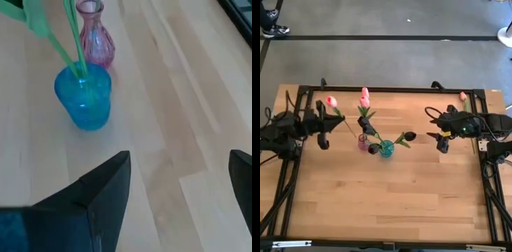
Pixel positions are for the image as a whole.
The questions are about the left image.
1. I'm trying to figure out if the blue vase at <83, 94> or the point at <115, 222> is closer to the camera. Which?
the point at <115, 222>
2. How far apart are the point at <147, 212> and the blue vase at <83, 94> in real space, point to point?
17 centimeters
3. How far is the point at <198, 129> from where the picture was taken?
35 centimeters
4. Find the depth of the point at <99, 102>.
29 centimeters
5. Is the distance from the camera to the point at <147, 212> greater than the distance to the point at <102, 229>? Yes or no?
yes
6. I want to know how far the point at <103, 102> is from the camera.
29 centimeters
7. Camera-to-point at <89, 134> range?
35 centimeters
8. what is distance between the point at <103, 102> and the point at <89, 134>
7 centimeters
